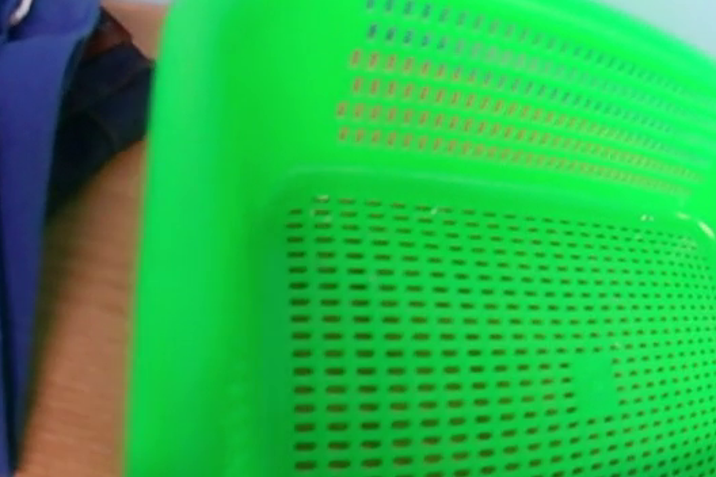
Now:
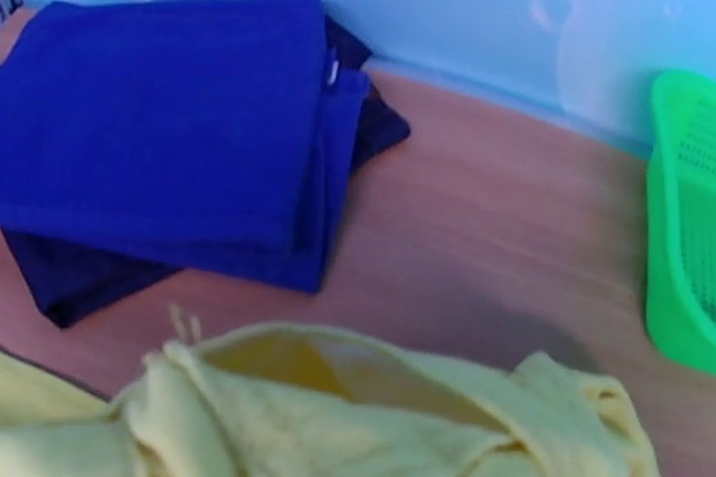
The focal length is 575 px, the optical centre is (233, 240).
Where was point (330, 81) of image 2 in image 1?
[15, 17]
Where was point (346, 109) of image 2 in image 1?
[43, 65]
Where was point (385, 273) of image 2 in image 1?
hidden
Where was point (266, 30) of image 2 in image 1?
out of view
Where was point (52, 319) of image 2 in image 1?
out of view
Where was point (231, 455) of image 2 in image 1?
moved
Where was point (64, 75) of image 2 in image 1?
out of view
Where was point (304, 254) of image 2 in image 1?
out of view
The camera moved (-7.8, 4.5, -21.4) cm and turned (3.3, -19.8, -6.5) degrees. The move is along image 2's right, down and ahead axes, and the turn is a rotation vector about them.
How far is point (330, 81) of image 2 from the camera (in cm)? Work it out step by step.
Same point in image 1: (15, 17)
Lens distortion: too large to triangulate
Depth by eye ≈ 42.4 cm
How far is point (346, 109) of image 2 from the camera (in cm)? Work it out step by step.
Same point in image 1: (43, 65)
Lens distortion: too large to triangulate
Depth by eye ≈ 40.4 cm
